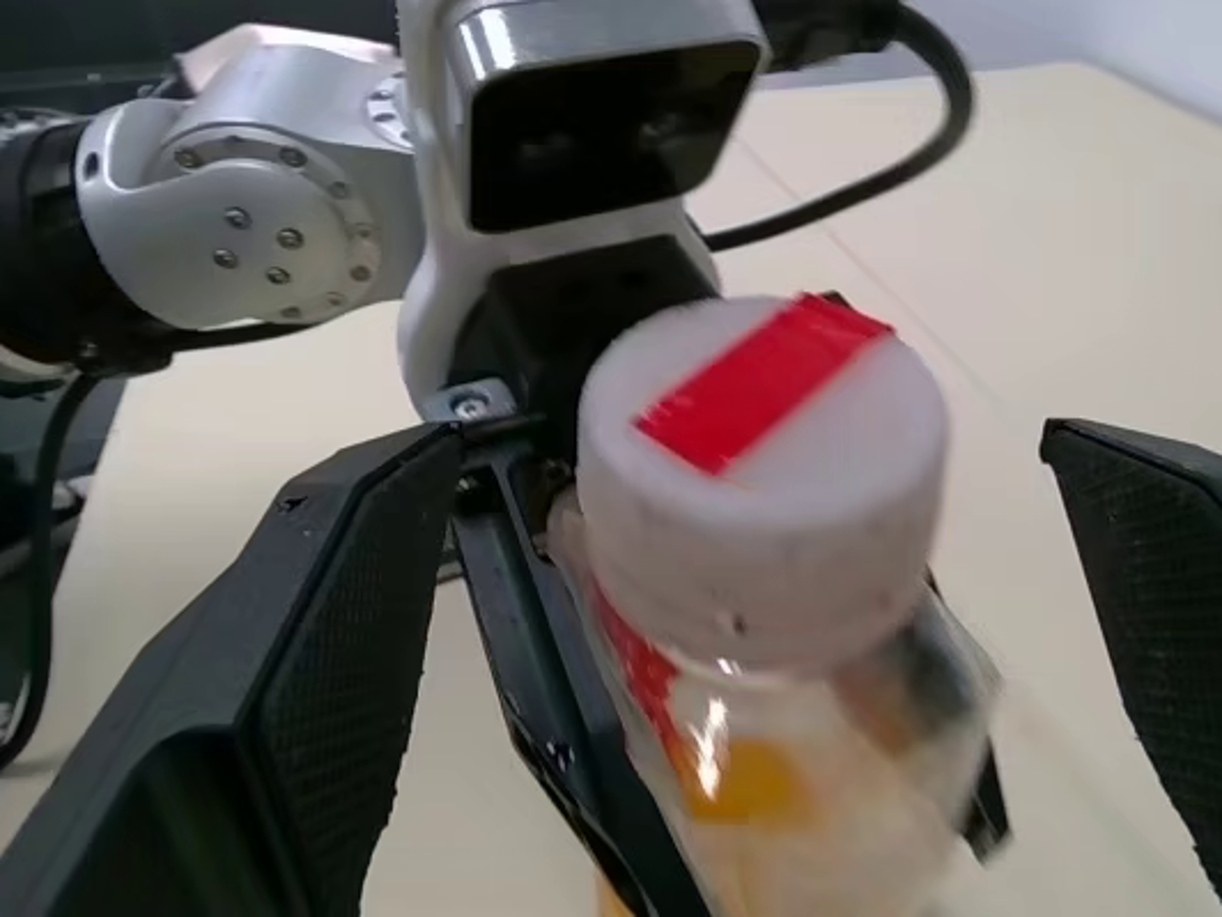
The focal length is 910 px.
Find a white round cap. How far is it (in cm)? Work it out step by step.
Location: (779, 561)
Edge pixels: (579, 465), (941, 498)
Size in pixels = √((941 − 579)² + (498 − 465)²) = 364 px
Physical size ≈ 3.5 cm
Distance = focal length × physical size ÷ size in pixels = 910 × 3.5 ÷ 364 = 8.8 cm
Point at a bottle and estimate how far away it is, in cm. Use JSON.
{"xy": [738, 538], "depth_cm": 7.9}
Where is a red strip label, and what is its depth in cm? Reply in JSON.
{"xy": [724, 410], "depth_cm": 8.8}
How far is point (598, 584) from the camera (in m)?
0.10
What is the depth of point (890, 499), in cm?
8.2
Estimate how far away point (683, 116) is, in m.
0.12
